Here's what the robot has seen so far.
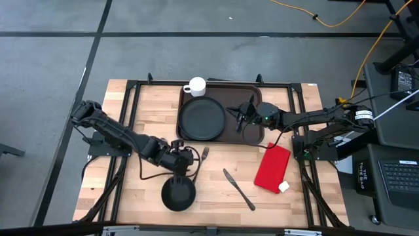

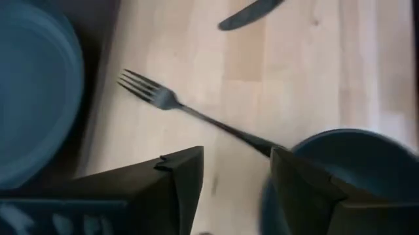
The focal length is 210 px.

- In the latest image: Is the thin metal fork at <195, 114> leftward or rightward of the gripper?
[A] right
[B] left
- B
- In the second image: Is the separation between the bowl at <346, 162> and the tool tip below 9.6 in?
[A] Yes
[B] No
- A
